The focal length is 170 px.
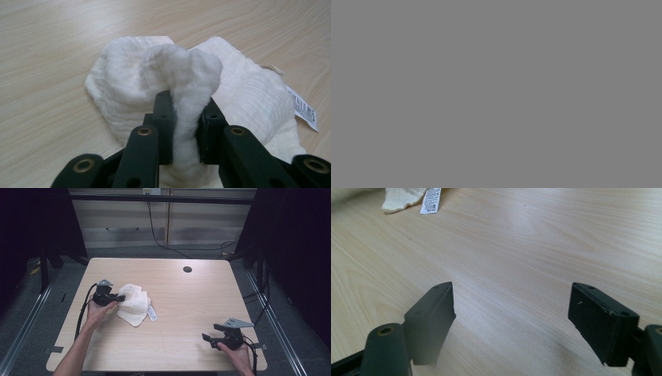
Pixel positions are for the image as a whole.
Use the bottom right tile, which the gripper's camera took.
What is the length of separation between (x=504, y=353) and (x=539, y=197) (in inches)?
8.23

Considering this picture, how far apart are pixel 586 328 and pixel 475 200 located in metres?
0.242

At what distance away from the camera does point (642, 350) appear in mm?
62

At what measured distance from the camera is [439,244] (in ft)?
0.687

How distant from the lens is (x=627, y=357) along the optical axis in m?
0.069

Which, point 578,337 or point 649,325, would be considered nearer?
point 649,325

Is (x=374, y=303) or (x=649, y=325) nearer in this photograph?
(x=649, y=325)

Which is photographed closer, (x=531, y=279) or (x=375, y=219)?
(x=531, y=279)

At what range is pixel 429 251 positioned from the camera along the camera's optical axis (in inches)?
8.03

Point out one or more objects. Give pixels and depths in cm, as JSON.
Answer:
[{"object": "cloth", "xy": [401, 200], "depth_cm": 30.2}]

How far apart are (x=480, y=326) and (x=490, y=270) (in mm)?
59

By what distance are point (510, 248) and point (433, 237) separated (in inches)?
4.14

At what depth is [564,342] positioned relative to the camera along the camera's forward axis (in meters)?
0.121

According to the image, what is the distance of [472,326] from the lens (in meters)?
0.139

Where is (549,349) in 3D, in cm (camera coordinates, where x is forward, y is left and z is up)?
(12.0, -3.8, -4.8)

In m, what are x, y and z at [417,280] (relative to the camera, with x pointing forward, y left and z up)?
(0.180, 0.084, 0.003)

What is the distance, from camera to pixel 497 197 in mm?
253

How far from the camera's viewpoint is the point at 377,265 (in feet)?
0.674
